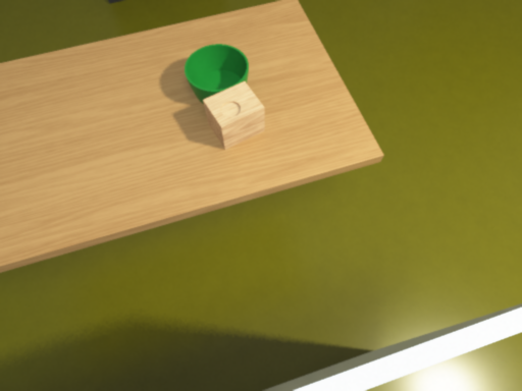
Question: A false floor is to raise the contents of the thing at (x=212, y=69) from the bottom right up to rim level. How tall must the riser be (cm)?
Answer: 6 centimetres.

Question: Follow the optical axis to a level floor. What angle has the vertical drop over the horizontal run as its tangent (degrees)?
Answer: 63°.

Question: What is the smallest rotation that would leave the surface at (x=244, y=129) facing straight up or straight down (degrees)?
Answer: 90°.

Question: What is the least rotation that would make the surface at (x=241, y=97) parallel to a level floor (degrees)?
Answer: 1°.

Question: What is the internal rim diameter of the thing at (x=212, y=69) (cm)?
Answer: 13 centimetres.

